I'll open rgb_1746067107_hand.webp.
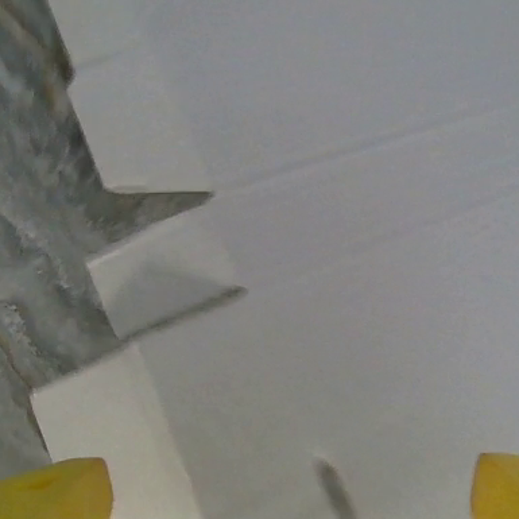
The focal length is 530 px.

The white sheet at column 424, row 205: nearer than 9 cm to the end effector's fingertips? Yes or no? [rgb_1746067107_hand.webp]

No

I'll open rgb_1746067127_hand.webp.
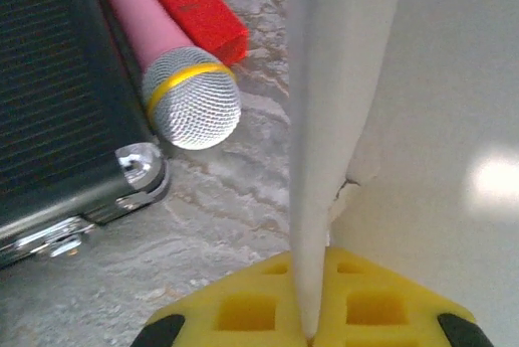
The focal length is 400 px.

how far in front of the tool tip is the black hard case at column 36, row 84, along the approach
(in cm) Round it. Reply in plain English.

Still 9 cm.

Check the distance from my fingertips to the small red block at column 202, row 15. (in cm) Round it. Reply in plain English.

It's 19 cm.

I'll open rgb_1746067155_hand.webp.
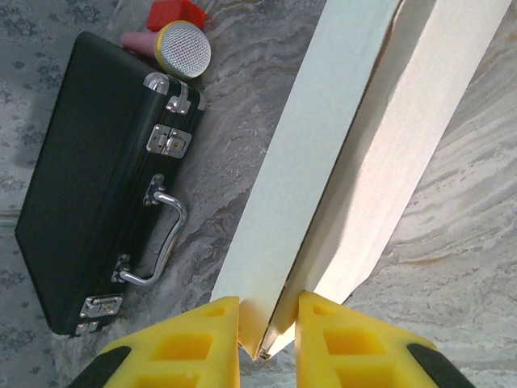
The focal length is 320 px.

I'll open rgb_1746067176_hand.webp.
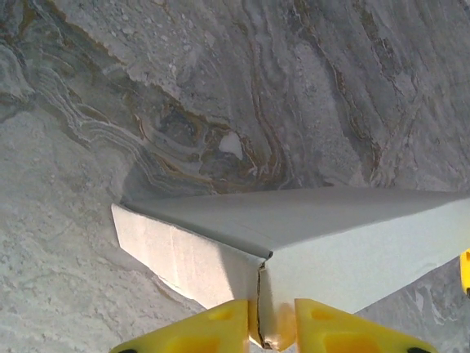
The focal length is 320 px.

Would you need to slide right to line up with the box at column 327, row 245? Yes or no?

Yes

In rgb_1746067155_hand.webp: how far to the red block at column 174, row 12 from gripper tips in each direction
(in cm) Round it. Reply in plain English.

Go 9 cm left, 10 cm up and 30 cm forward.

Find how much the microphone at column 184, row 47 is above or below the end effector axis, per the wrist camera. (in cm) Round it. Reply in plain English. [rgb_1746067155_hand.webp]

7 cm up.

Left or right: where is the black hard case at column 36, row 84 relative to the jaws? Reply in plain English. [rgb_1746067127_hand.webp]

Left for the black hard case at column 36, row 84.

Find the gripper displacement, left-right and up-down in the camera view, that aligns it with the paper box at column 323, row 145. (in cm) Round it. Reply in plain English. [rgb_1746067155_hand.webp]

Jog 2 cm right and 5 cm up.

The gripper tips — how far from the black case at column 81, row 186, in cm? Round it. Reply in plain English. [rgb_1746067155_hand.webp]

approx 29 cm

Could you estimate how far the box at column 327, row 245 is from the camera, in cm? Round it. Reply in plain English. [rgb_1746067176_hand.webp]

About 11 cm.

